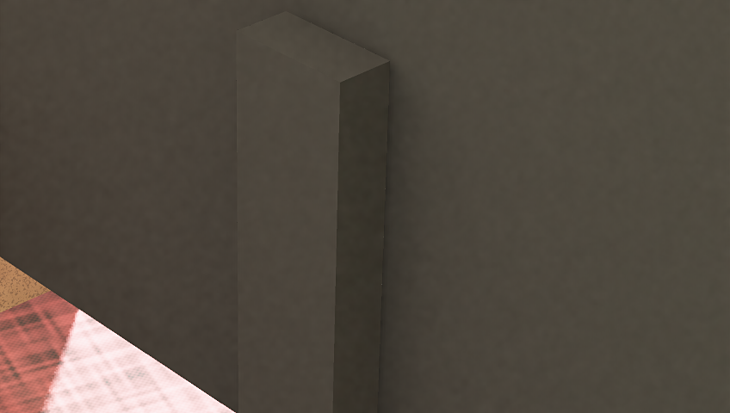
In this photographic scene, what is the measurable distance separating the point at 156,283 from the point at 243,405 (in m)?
0.091

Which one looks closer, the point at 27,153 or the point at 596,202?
the point at 596,202

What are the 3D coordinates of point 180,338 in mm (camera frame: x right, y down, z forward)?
(-81, 58, 926)

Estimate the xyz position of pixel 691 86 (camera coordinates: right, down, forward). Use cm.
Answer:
(10.2, -3.8, 65.9)

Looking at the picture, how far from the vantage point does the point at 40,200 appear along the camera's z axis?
0.971 metres

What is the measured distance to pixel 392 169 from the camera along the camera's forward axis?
0.779 metres

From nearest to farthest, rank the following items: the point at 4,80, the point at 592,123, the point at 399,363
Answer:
the point at 592,123
the point at 399,363
the point at 4,80

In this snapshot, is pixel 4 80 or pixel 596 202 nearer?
pixel 596 202

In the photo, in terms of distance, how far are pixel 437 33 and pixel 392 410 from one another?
172 mm

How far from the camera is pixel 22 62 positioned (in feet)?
3.085

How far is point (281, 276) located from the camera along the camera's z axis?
808 mm

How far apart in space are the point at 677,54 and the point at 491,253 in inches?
5.04

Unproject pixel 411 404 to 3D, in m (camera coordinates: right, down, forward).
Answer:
(0.018, 0.078, 0.822)

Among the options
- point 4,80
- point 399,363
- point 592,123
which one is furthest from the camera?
point 4,80

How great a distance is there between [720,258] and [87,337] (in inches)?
19.41

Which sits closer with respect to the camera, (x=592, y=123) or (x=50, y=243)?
(x=592, y=123)

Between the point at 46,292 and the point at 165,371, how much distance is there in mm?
98

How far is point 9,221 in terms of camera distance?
3.277 ft

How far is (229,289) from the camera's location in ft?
2.903

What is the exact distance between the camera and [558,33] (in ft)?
2.272

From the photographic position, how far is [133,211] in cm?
91.8

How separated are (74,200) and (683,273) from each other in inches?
13.86

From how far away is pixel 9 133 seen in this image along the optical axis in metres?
0.970
